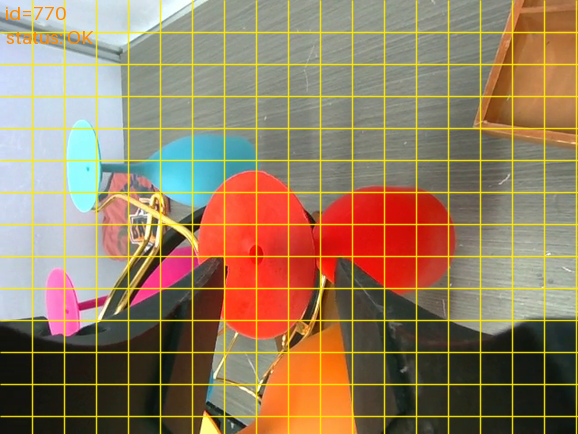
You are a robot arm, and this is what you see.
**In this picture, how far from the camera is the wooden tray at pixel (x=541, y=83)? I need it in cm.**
28.9

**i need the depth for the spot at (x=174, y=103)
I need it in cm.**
66.3

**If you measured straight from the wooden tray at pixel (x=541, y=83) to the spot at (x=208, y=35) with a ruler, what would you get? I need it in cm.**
48.6

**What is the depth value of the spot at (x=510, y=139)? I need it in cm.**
31.0

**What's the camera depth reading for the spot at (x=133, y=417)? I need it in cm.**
6.7

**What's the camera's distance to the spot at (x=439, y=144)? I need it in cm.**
35.0

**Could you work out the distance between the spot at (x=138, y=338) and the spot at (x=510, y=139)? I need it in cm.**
34.7

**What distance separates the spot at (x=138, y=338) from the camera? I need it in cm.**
6.5

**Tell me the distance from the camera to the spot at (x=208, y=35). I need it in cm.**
58.2

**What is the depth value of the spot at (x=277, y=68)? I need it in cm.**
48.7

